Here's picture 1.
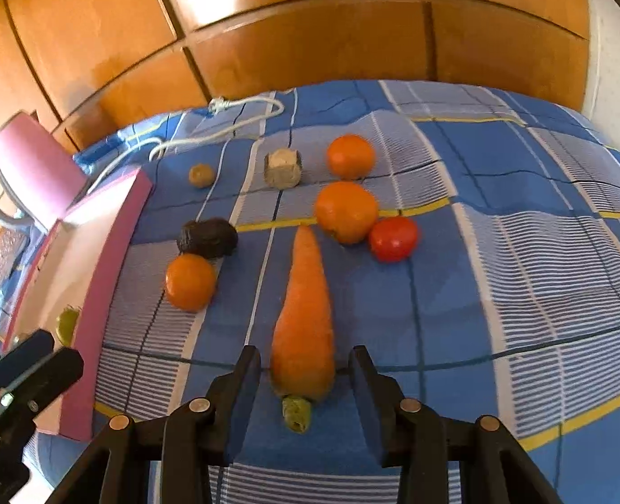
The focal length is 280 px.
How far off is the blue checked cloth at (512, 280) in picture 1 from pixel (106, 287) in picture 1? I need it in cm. 29.5
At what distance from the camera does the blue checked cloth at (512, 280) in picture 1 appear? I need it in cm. 13.2
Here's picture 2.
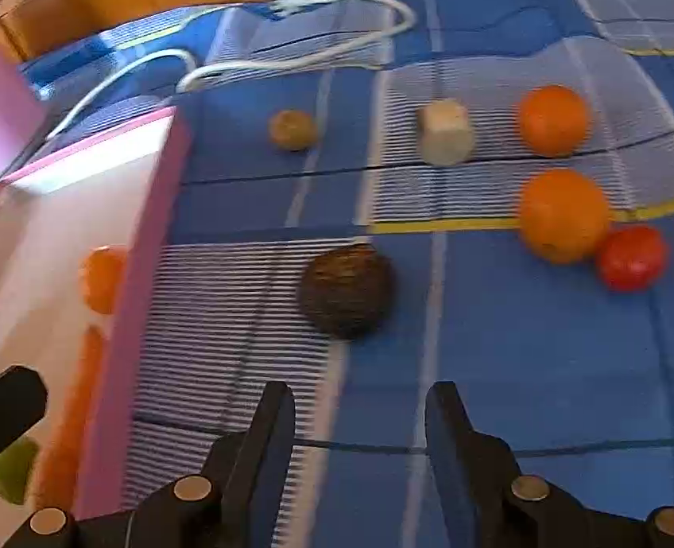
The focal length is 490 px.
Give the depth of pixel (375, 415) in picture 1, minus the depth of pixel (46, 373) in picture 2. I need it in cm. -16.3
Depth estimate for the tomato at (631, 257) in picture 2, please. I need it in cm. 16.4
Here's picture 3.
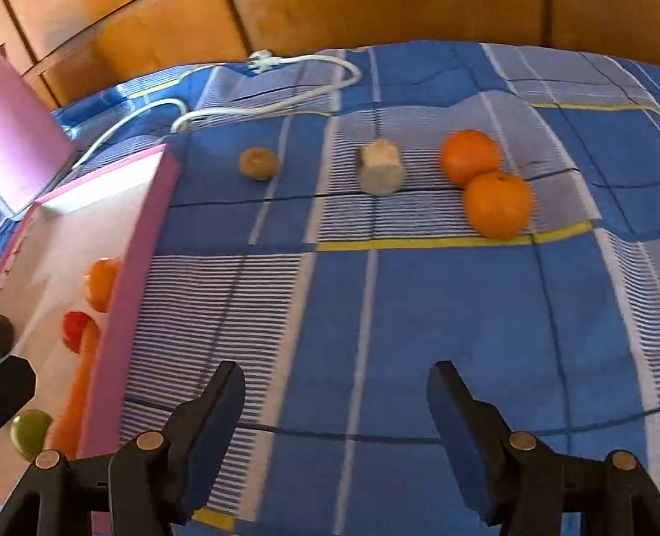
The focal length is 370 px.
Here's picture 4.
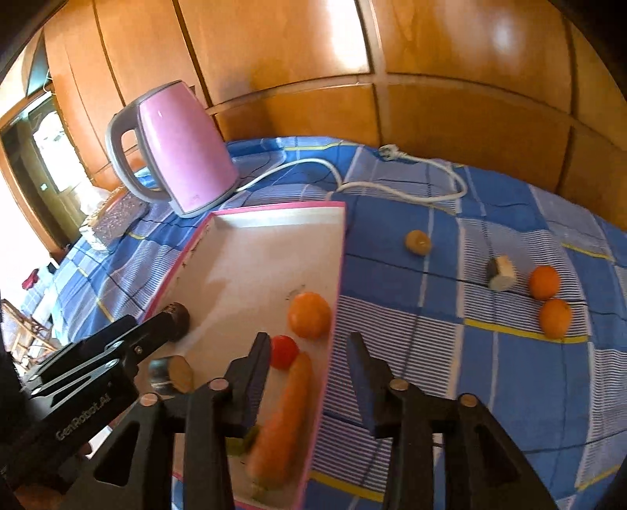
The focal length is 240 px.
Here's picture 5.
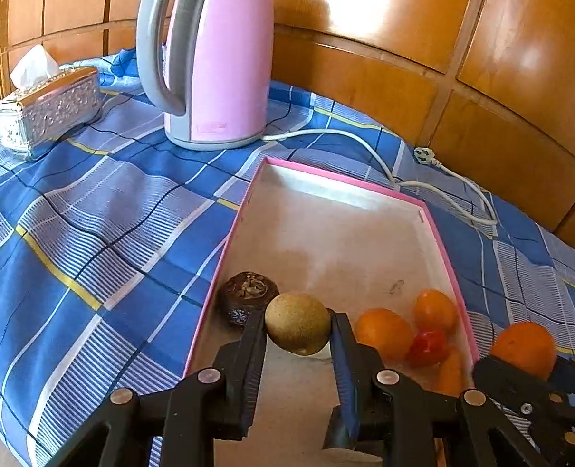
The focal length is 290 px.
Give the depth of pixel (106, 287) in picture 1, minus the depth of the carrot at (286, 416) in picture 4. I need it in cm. 4.9
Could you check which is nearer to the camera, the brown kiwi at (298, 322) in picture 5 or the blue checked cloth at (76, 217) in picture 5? brown kiwi
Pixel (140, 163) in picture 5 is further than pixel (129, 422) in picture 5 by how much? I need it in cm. 24.9
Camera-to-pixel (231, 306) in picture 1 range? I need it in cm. 16.4
